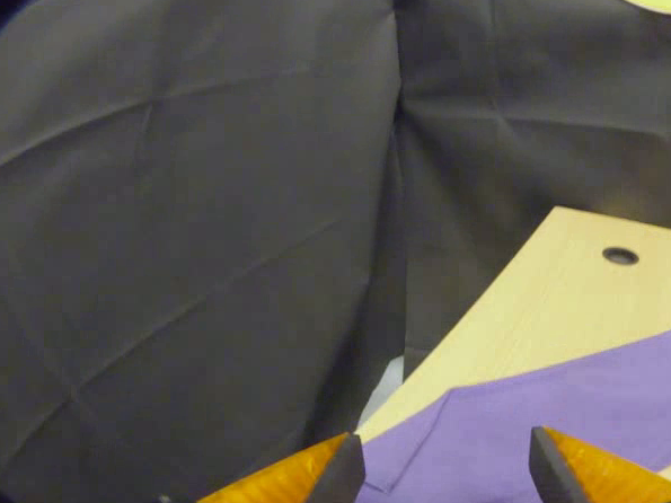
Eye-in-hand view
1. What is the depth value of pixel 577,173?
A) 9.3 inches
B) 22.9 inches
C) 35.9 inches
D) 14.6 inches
B
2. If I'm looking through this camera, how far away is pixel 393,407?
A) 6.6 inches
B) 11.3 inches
B
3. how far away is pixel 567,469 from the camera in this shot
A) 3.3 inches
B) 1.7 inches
A
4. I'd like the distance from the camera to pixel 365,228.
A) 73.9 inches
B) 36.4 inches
B
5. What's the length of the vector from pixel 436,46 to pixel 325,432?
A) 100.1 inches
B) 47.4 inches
B
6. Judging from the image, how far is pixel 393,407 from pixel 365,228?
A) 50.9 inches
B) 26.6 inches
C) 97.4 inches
B
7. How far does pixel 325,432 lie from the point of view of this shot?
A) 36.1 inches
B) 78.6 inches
A
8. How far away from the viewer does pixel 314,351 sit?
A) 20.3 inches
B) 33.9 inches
B
